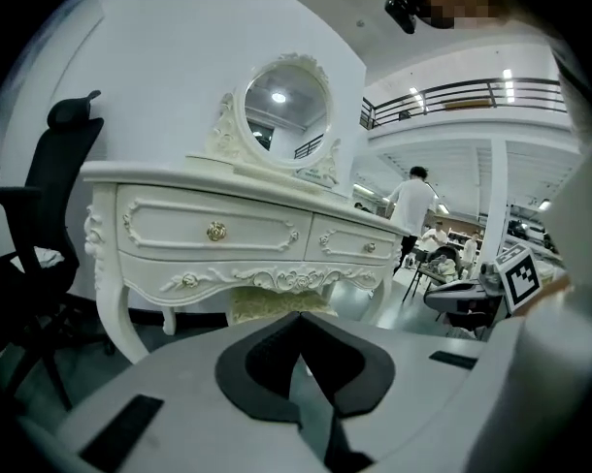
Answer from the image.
What's the z-distance of the surface at (306, 280) from the camera? Use inches. Reply in plain English.
In this image, the depth of the surface at (306, 280) is roughly 14.1 inches.
Need depth of the surface at (347, 227) from the camera. Use inches. Reply in plain English.
As far as I can tell, the surface at (347, 227) is 14.9 inches from the camera.
What's the distance from my viewpoint to the surface at (374, 160)? Use inches. Reply in plain English.
Along the camera's viewing axis, the surface at (374, 160) is 126.1 inches out.
what depth is the surface at (258, 276) at
Use inches. Reply in plain English.
Measured from the camera, the surface at (258, 276) is 11.9 inches away.
From the camera, how far is the surface at (316, 281)? Use inches. Reply in plain English.
The photo places the surface at (316, 281) at a depth of 15.0 inches.
